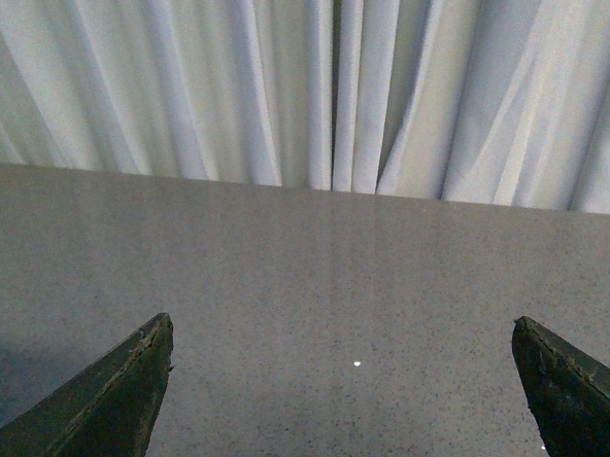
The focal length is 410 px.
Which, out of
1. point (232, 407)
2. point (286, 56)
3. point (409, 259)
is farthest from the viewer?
point (286, 56)

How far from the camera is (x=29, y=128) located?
31.10 inches

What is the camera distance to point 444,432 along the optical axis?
0.314 m

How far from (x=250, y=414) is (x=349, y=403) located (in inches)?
3.24

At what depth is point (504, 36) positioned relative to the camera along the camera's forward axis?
474mm

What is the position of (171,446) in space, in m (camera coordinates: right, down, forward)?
(-0.103, 0.168, 0.312)

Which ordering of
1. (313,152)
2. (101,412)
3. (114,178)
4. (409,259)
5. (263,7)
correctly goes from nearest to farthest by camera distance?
(101,412) → (409,259) → (263,7) → (313,152) → (114,178)

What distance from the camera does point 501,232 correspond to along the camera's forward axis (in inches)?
21.86

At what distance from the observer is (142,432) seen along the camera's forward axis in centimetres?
8.4

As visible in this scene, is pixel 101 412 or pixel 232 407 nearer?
pixel 101 412

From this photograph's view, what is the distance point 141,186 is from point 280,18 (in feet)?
1.203

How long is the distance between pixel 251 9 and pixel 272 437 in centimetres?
51.2

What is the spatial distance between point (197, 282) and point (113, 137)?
0.411 m

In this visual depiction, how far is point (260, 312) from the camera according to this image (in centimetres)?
43.9

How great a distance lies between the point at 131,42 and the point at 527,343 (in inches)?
28.70

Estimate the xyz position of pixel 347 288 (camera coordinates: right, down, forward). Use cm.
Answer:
(4.9, 6.9, 46.8)

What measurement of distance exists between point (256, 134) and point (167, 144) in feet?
0.630

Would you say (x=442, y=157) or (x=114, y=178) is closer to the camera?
(x=442, y=157)

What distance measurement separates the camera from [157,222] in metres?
0.611

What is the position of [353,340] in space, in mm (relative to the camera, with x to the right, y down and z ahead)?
(48, 110, 400)

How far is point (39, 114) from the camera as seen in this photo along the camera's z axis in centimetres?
75.8

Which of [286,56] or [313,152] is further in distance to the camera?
[313,152]

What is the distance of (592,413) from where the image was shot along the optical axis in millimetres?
73
